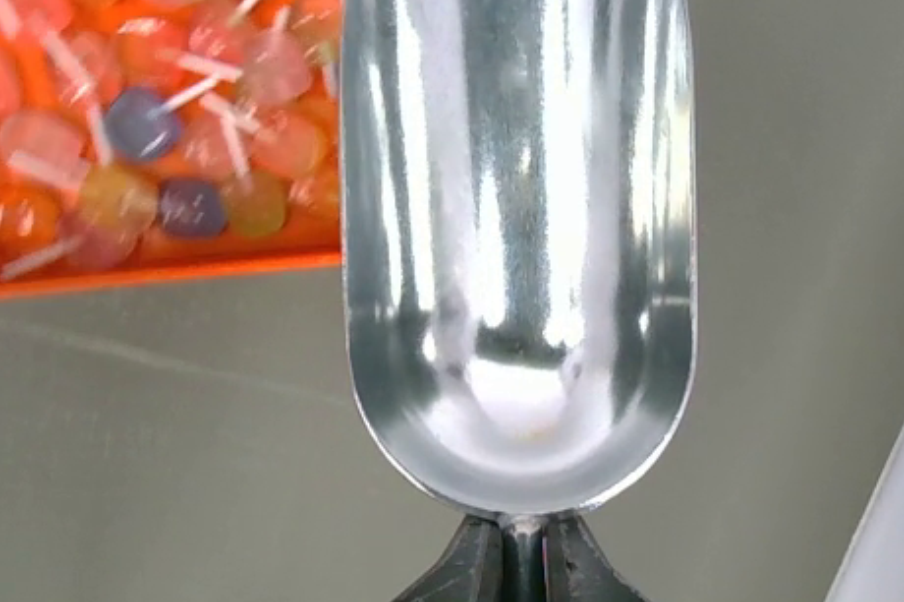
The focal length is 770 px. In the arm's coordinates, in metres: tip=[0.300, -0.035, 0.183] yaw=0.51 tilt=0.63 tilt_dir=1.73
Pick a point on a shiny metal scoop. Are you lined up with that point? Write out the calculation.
Shiny metal scoop: pixel (517, 103)
Spot straight below the gripper: (430, 349)
Offset right in the picture ≈ -0.005 m, after correcting for the viewing angle (in raw pixels, the point is right of the landing spot)
Offset up in the picture ≈ 0.074 m
Picture right, in the arm's axes = (cos(yaw), sin(yaw)) = (cos(0.51), sin(0.51)) = (0.873, 0.488)
Picture up, in the arm's axes = (-sin(yaw), cos(yaw)) = (-0.488, 0.873)
Move = offset right × picture right + offset up × picture up = -0.005 × (0.873, 0.488) + 0.074 × (-0.488, 0.873) = (-0.040, 0.062) m
Goal = tip + move = (0.300, -0.035) + (-0.040, 0.062) = (0.260, 0.027) m
Length of the move = √((-0.040)² + 0.062²) = 0.074 m
Lined up (within 0.02 m)? 0.074 ≥ 0.02, so no
